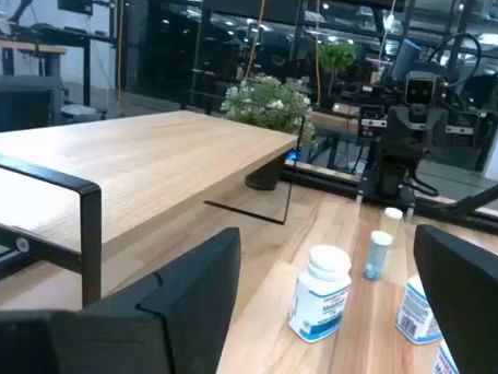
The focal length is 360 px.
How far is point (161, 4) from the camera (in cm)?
409.0
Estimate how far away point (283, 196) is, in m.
0.700
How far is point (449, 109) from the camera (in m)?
0.559
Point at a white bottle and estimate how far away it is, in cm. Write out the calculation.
Position in the image: (324, 281)
Endpoints: (310, 341), (331, 246)
Apparent size = sqrt((331 - 310)^2 + (341 - 246)^2) = 97 px
Real size ≈ 9.3 cm
Distance from the camera = focal length * real size / apparent size = 360 * 9.3 / 97 = 34.5 cm
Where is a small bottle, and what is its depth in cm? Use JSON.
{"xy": [380, 241], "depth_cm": 44.6}
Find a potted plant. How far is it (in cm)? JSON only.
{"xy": [265, 104], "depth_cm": 62.7}
